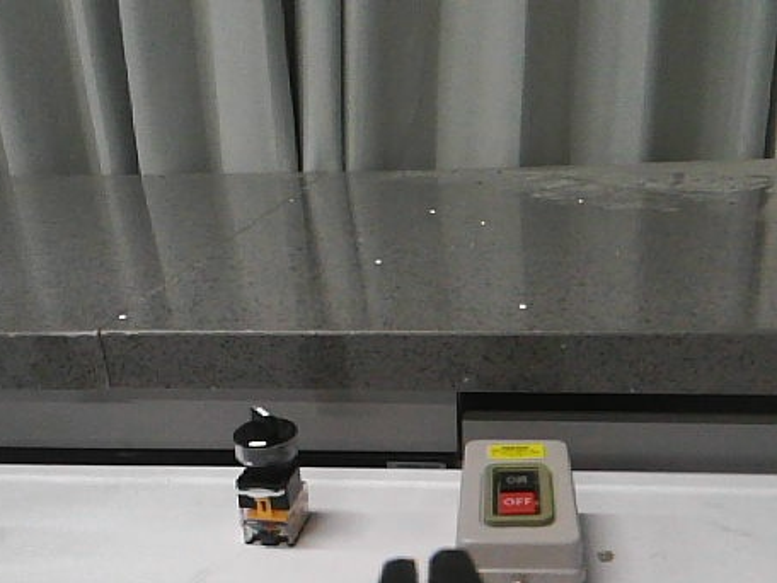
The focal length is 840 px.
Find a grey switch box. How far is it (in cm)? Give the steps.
Position in the image: (520, 537)
Opposite edges: (457, 533), (580, 533)
Apparent size = 580 - 457 = 123 px
Actual size: about 5.6 cm
Distance = focal length * actual size / apparent size = 840 * 5.6 / 123 = 38.2 cm
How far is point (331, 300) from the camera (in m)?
0.562
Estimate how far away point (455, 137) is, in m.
1.076
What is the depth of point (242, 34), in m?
1.003
